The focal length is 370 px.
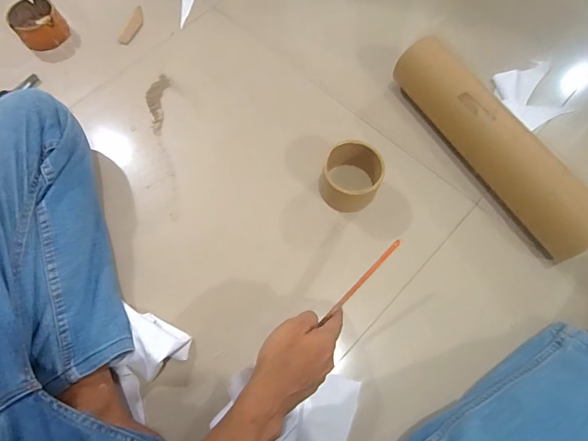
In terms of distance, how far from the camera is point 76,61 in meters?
0.684

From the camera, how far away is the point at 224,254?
53.2cm

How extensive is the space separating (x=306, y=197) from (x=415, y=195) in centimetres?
16.6

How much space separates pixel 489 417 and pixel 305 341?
0.685 feet

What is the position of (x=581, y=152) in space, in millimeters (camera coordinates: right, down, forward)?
(446, -106, 576)

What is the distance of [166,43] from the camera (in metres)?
0.685

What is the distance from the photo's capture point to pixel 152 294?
51.6 cm

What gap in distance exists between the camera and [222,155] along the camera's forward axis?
59.3 cm

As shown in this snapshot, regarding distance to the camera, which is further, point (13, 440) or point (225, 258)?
point (225, 258)

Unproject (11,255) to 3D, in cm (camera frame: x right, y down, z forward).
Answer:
(-32.2, 4.0, 42.2)

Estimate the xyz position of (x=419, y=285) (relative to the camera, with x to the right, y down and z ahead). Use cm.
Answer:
(17.5, 9.1, 51.4)

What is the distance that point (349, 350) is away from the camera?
0.474 metres

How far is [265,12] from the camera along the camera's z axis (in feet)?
2.276

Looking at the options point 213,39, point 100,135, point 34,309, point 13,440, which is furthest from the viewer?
point 213,39

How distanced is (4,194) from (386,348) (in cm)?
50.5

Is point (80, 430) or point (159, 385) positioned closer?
point (80, 430)

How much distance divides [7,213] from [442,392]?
0.563m

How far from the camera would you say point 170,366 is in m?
0.477

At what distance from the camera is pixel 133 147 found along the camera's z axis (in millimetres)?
607

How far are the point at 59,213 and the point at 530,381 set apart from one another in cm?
59.3

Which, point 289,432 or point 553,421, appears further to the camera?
point 289,432

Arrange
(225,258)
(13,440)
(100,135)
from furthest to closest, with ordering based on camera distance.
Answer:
(100,135) → (225,258) → (13,440)

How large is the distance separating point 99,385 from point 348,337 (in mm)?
305
